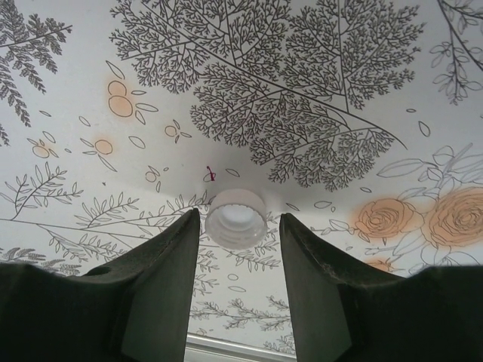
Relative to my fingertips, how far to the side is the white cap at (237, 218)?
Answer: For the white cap at (237, 218): 0.1 centimeters to the left.
